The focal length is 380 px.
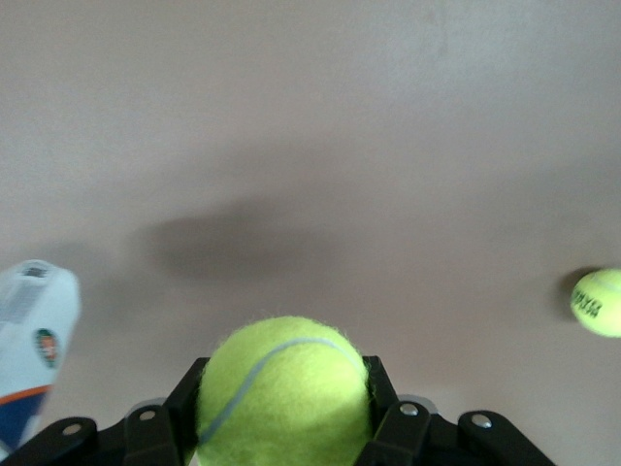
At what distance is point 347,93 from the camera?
36.7 cm

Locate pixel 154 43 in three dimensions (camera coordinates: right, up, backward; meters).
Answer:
(-0.154, 0.186, -0.362)

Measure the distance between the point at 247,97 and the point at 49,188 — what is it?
24.8cm

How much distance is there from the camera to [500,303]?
1.422ft

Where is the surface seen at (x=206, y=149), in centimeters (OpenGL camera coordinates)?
(-11.2, 9.0, -39.4)

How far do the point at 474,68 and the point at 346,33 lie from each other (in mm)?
126

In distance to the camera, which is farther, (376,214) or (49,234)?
(49,234)

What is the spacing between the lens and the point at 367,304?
1.452ft

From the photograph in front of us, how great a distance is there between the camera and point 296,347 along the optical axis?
0.128 m

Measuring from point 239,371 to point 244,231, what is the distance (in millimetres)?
306

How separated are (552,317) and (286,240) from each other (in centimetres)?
32.4

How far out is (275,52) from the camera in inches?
14.14

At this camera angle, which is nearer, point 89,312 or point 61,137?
point 61,137

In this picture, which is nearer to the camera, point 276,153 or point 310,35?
point 310,35

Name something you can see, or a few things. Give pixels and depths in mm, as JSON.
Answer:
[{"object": "tennis ball", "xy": [283, 388], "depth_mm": 118}]

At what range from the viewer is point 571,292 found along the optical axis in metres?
0.411

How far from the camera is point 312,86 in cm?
36.7

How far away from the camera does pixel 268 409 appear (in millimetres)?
115
